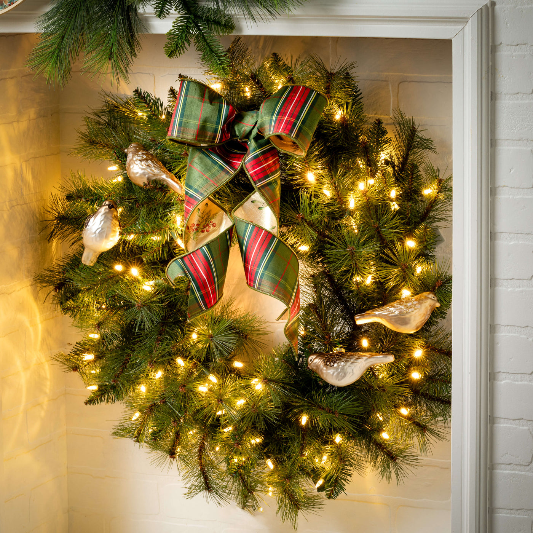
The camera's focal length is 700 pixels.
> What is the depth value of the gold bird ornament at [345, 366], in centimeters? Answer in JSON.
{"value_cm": 109.6}
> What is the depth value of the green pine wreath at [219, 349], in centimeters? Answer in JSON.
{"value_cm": 118.1}
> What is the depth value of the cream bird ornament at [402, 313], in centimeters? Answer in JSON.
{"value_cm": 108.1}
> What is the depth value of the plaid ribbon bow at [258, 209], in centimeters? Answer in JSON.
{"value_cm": 109.5}
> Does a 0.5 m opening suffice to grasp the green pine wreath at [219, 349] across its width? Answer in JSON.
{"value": false}
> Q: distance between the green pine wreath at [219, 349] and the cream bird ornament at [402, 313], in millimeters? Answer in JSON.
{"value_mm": 313}
